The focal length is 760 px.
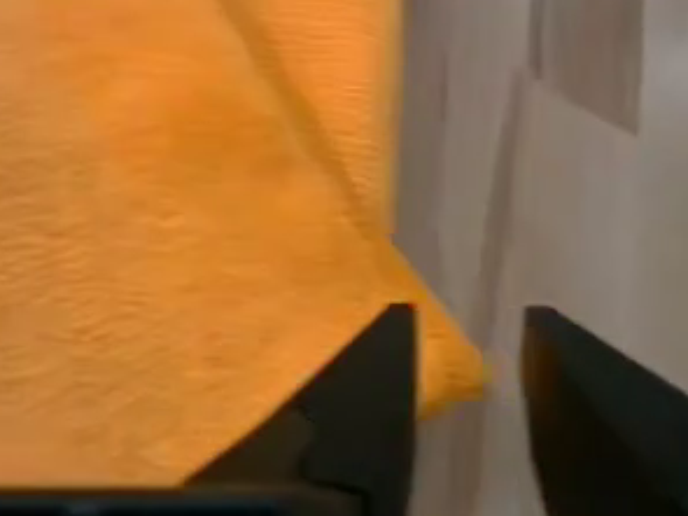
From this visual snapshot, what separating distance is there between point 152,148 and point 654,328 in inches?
4.96

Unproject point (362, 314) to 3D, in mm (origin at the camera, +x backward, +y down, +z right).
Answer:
(-146, 11, 4)

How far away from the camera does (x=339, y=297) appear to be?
146 mm

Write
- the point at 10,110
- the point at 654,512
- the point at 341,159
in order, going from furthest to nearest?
the point at 341,159, the point at 10,110, the point at 654,512

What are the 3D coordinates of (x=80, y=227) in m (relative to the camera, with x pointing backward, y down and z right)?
(-0.132, -0.005, -0.044)

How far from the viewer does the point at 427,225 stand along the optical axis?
0.17 metres

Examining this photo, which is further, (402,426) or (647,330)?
(647,330)

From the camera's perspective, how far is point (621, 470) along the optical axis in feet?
0.22

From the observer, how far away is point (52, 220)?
0.13 meters

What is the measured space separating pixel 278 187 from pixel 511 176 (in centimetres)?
6.3

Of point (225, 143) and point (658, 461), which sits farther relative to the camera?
point (225, 143)

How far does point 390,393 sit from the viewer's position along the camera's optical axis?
7.7 cm

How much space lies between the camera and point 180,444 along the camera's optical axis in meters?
0.13

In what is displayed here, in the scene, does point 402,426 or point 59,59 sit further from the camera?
point 59,59

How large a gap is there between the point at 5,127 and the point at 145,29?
0.103ft

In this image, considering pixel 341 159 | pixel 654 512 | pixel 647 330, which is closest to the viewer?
pixel 654 512

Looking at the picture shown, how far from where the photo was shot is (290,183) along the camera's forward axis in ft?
0.48

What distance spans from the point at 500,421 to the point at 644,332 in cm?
5.1

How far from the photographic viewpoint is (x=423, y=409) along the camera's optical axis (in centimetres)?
14.7

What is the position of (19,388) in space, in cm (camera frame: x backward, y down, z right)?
(-12.2, 2.0, -5.0)

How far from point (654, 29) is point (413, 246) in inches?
4.78

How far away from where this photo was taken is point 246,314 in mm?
140

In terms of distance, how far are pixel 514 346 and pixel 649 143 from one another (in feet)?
0.27
